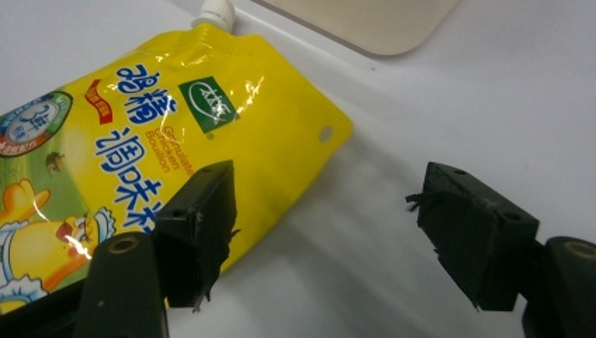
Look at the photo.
(1) depth of the pouch at (141, 148)
Solution: 14.5 cm
(2) From the camera, how far is point (491, 58)?
Solution: 16.2 cm
(3) Who's closer to the camera, point (533, 297) or point (270, 173)?
Solution: point (533, 297)
